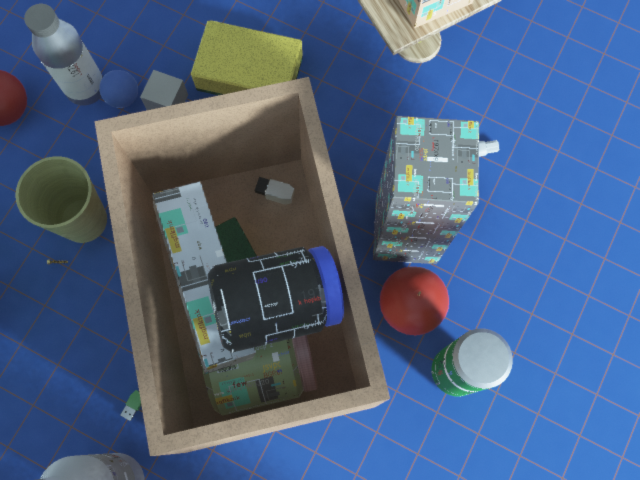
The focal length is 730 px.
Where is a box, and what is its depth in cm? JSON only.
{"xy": [425, 188], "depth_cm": 60.1}
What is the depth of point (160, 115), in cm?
66.8
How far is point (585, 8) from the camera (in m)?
0.893
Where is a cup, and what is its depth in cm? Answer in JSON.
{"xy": [61, 199], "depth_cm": 80.1}
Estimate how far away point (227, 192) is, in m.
0.825
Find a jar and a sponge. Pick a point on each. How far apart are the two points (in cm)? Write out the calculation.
Jar: at (275, 297), depth ~ 59.7 cm
Sponge: at (243, 59), depth ~ 82.9 cm
Difference across the image ~ 25.6 cm
Depth difference = 82.9 - 59.7 = 23.2 cm
Straight-line distance = sqrt(difference across the image**2 + depth difference**2) = sqrt(25.6**2 + 23.2**2) = 34.5 cm
